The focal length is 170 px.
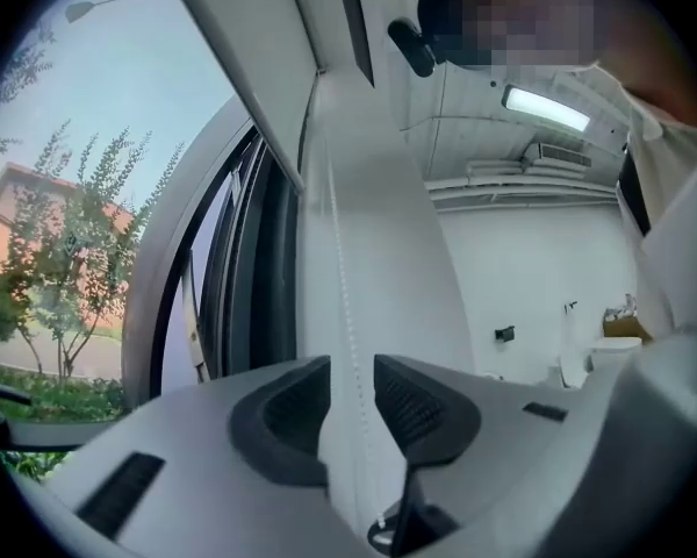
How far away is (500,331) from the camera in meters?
1.428

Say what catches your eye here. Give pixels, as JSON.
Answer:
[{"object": "bead chain", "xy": [342, 267]}]

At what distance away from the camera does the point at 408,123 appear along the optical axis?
119.5 cm

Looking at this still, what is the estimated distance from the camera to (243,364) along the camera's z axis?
6.69 inches

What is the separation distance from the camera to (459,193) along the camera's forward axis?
64.80 inches

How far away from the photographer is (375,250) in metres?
0.244

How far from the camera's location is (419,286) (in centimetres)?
21.7

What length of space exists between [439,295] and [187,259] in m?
0.395

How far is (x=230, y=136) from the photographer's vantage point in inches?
11.54

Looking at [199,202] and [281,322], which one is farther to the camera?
[199,202]

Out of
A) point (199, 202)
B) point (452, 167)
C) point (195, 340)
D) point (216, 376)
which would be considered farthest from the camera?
point (452, 167)

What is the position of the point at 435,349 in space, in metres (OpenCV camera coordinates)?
(0.105, 0.086, 0.193)

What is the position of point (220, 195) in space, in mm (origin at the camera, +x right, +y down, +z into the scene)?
(-257, -163, 283)

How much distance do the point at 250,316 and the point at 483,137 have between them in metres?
2.355

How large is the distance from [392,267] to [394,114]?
168.8 cm

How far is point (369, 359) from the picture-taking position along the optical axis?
0.208 metres

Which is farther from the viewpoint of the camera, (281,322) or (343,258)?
(343,258)

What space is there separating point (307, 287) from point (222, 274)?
0.115 meters
